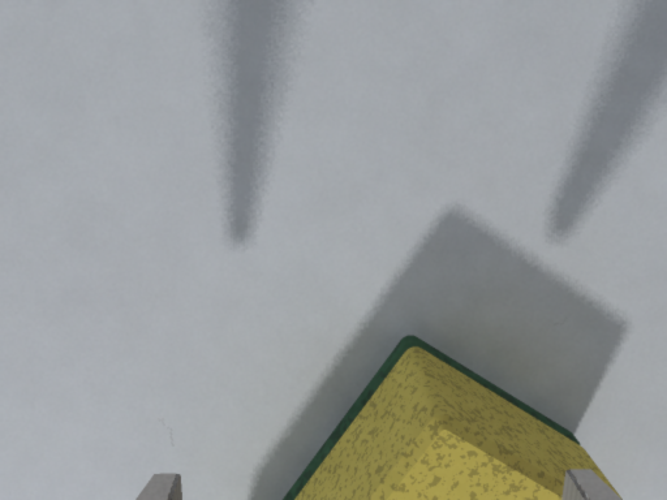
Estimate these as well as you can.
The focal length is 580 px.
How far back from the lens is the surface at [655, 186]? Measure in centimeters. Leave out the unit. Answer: 14.2
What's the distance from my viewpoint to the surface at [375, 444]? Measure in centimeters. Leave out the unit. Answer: 12.8
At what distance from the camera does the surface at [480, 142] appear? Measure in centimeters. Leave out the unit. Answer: 13.7
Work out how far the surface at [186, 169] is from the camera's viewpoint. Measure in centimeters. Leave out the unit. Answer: 13.6
